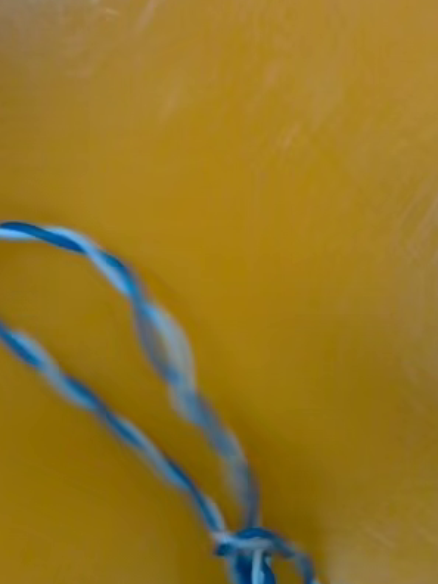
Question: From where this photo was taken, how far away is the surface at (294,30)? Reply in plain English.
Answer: Looks like 7.6 centimetres.

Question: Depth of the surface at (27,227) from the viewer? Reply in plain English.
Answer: Looks like 8.3 centimetres.

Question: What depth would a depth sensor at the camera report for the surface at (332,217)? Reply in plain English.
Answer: 8.0 centimetres.

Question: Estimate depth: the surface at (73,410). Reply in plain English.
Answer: 8.8 centimetres or so.

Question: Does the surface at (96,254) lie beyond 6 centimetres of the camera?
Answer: Yes

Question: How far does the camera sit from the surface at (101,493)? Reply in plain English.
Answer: 9.1 centimetres.

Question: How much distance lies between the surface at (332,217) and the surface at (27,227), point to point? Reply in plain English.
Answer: Around 4.2 centimetres, point to point.

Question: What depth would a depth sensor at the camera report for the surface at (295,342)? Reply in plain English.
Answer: Somewhere near 8.4 centimetres.

